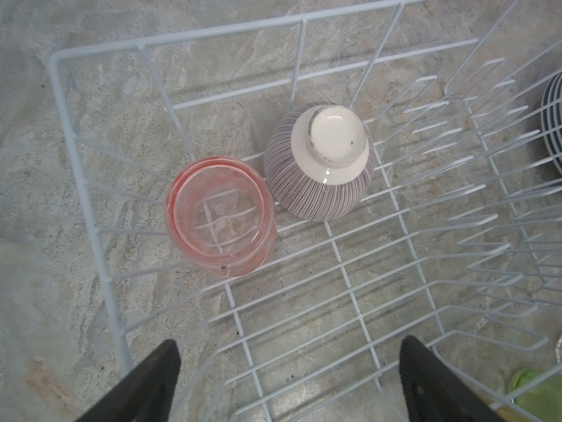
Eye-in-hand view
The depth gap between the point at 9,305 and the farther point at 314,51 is nine centimetres.
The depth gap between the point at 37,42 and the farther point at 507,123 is seven centimetres.
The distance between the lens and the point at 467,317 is twenty-seven centimetres.
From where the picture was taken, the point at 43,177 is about twenty-four centimetres away.
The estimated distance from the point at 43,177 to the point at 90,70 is twelve centimetres.
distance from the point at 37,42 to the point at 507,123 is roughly fifty-eight centimetres
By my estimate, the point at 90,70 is twenty-six centimetres from the camera.
